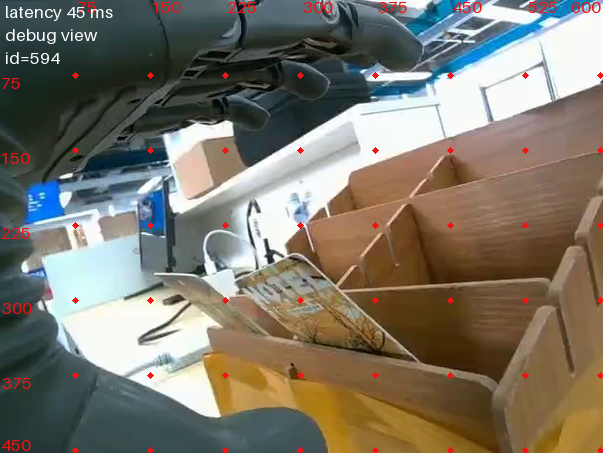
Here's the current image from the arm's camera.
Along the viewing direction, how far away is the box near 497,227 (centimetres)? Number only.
18.9
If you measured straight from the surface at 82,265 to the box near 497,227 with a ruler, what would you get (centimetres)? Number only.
161.6
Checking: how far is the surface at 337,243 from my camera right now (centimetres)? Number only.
28.3
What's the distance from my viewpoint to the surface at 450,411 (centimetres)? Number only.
10.6
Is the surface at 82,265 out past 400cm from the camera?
No.
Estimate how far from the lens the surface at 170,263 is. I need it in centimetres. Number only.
137.8
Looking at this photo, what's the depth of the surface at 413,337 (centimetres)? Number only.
15.5
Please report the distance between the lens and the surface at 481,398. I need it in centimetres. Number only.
9.8
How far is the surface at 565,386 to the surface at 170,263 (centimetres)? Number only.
137.6
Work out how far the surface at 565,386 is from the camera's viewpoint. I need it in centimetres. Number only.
10.1
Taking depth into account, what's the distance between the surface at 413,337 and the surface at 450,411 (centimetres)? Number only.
4.9
